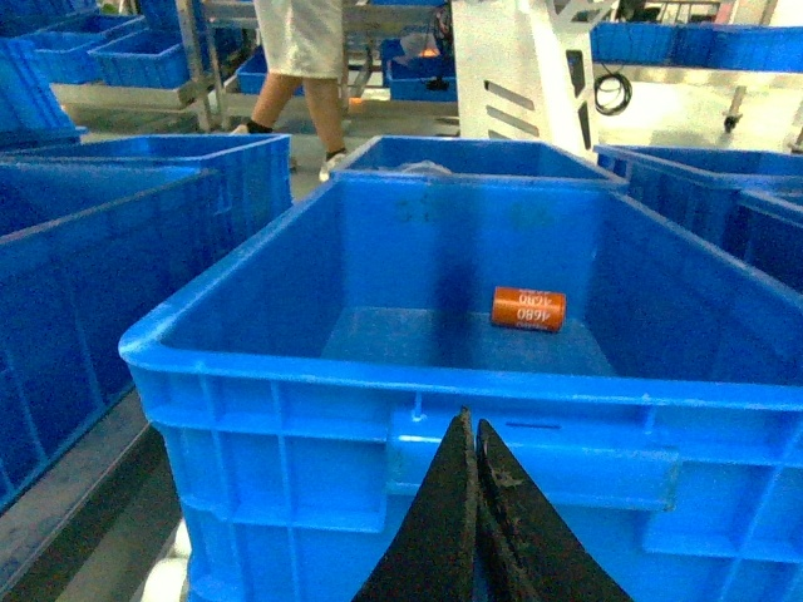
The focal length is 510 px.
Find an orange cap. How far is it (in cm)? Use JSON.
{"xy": [520, 307], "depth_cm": 56.3}
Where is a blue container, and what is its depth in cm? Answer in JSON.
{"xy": [305, 375], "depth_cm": 17.7}
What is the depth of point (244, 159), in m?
0.782
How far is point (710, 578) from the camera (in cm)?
22.0
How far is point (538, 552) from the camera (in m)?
0.069
